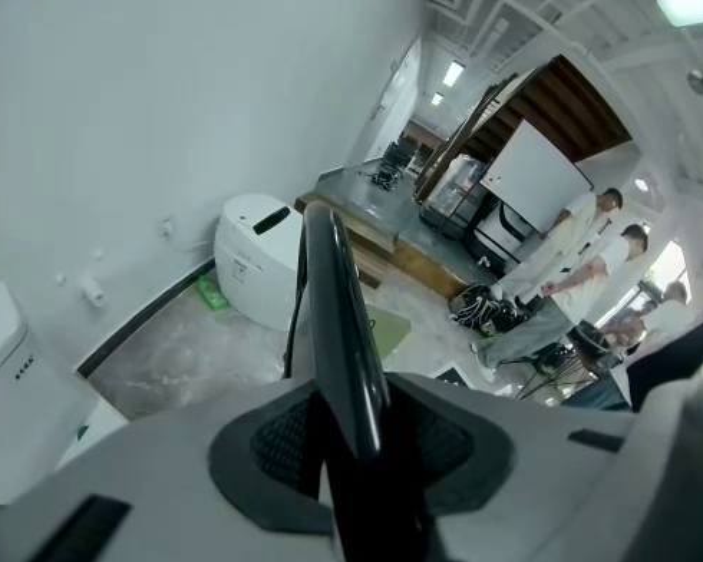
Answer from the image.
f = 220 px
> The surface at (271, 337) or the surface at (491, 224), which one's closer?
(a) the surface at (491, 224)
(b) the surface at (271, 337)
(b)
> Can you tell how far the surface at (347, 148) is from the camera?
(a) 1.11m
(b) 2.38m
(b)
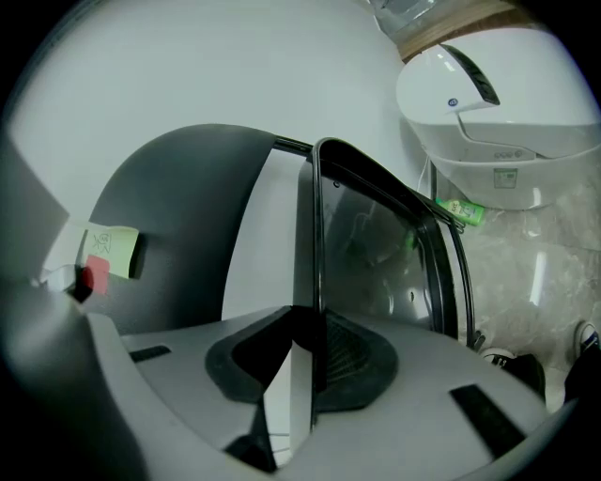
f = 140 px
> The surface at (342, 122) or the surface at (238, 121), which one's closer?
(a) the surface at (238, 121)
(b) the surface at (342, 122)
(a)
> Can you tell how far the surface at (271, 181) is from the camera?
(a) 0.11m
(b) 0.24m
(b)
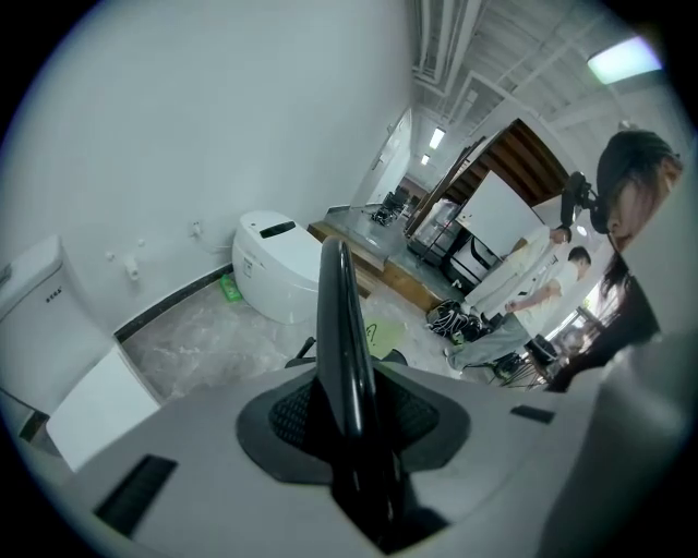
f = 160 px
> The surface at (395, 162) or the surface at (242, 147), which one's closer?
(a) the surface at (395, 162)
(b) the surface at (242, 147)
(b)
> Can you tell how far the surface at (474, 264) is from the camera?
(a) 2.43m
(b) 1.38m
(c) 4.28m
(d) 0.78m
(a)
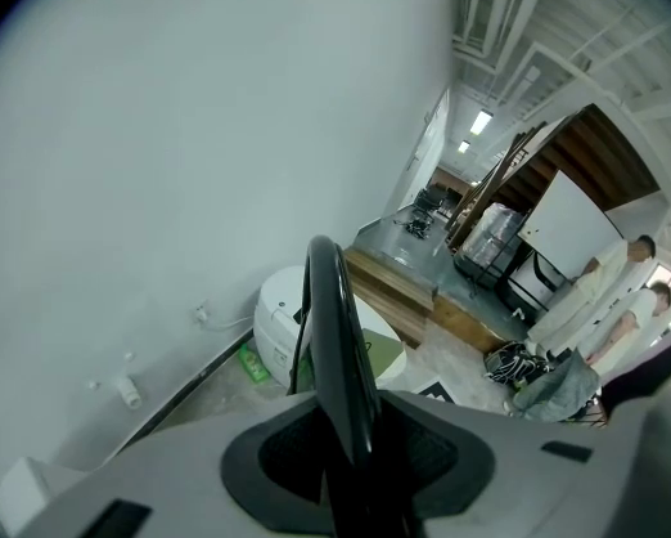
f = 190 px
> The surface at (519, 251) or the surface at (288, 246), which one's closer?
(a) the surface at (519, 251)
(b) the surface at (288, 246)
(b)
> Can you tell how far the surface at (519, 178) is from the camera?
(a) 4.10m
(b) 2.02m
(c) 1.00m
(b)
